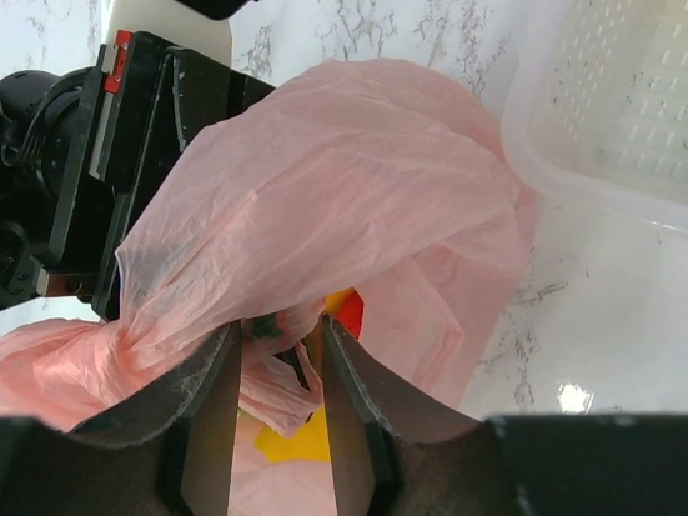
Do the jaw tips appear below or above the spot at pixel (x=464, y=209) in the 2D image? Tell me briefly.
The jaw tips appear below the spot at pixel (x=464, y=209) in the 2D image.
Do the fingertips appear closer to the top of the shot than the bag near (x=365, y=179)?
No.
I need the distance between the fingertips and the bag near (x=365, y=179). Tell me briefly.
Looks like 55 mm.
